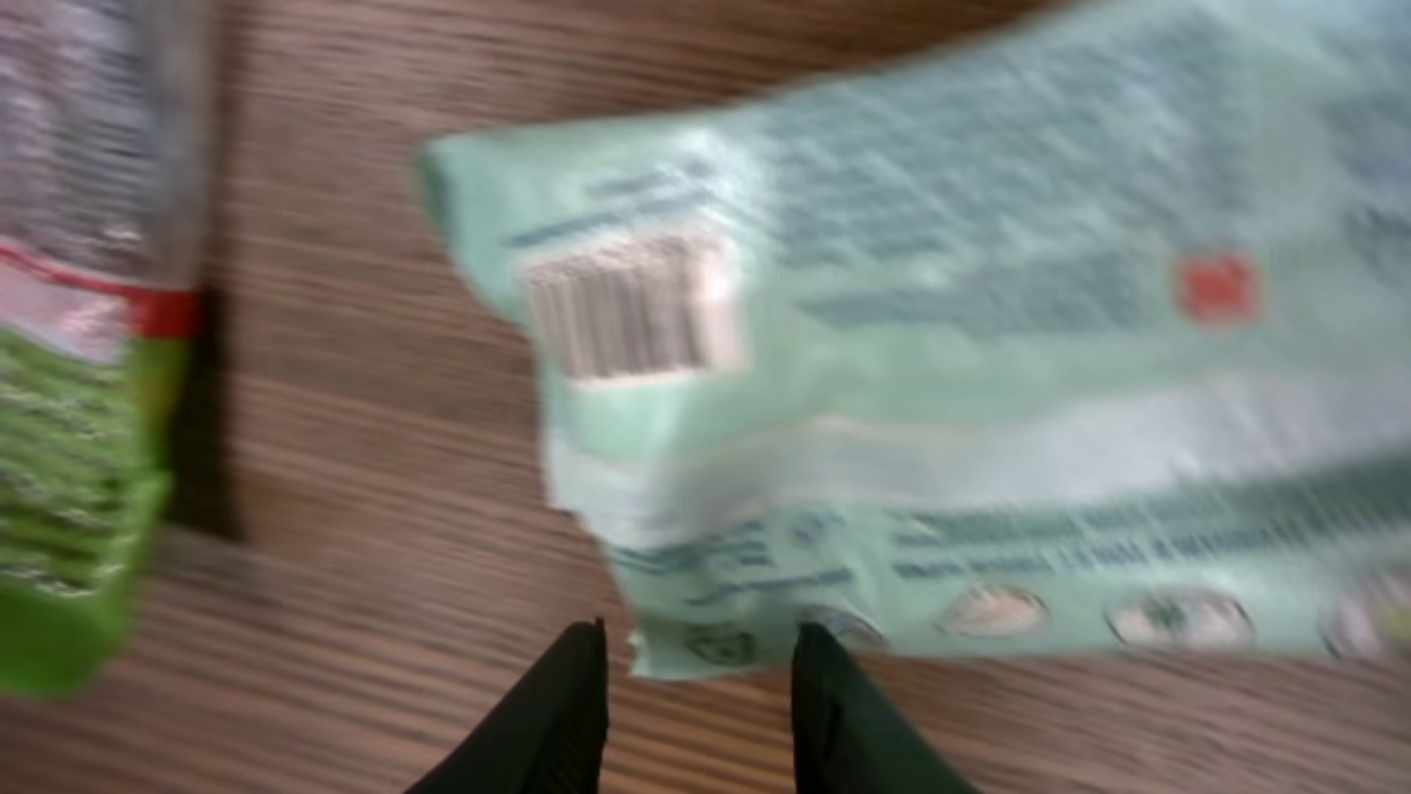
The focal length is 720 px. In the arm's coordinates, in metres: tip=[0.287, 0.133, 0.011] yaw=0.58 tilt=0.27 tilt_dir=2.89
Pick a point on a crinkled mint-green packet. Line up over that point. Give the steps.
Crinkled mint-green packet: at (962, 307)
Spot straight below the gripper: (710, 617)
Offset right in the image ~ 0.031 m
Offset up in the image ~ 0.045 m
Image right, in the arm's axes = (cos(yaw), sin(yaw)) = (cos(0.58), sin(0.58)) = (0.836, 0.548)
Image up, in the arm's axes = (-sin(yaw), cos(yaw)) = (-0.548, 0.836)
Move = offset right * image right + offset up * image up = 0.031 * (0.836, 0.548) + 0.045 * (-0.548, 0.836) = (0.001, 0.055) m
New position = tip + move = (0.287, 0.133) + (0.001, 0.055) = (0.288, 0.188) m
Length of the move = sqrt(0.001**2 + 0.055**2) = 0.055 m
Lined up before moving (within 0.02 m)? 0.055 >= 0.02, so no
